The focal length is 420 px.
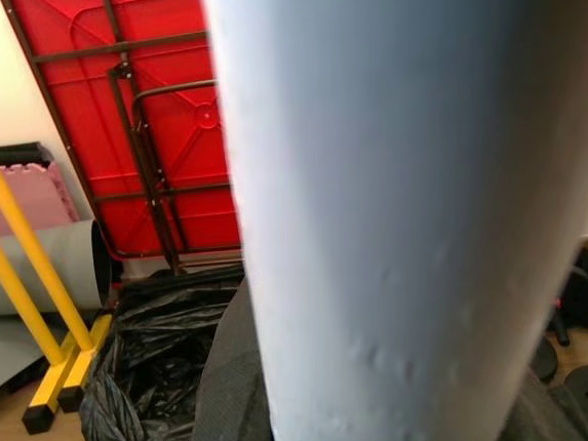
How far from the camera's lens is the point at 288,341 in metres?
0.053

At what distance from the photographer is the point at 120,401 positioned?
2.692ft

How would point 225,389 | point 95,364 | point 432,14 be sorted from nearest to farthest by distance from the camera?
point 432,14 < point 225,389 < point 95,364

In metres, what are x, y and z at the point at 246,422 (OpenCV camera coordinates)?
(-0.007, 0.031, 0.065)

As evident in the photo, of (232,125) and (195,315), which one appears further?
(195,315)

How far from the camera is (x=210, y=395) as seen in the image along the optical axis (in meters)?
0.068

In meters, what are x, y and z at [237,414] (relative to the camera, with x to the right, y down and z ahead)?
(-0.009, 0.030, 0.066)

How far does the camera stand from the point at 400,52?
0.039m

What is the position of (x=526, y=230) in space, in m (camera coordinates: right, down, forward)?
(0.025, 0.001, 0.044)

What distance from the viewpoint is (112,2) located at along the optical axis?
996 mm

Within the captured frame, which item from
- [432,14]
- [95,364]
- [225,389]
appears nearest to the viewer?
[432,14]

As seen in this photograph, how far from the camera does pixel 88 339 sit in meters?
1.232

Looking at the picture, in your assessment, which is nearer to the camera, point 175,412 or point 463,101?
point 463,101

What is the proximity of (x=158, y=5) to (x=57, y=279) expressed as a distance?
2.490ft

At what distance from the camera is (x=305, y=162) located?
4.3 centimetres

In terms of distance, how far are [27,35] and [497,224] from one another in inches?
51.43

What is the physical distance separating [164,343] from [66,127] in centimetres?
67.4

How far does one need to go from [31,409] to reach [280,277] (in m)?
1.325

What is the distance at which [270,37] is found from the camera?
0.040m

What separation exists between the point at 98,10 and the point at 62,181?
1.753 feet

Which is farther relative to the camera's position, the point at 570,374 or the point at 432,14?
the point at 570,374

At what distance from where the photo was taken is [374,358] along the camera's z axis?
0.164ft
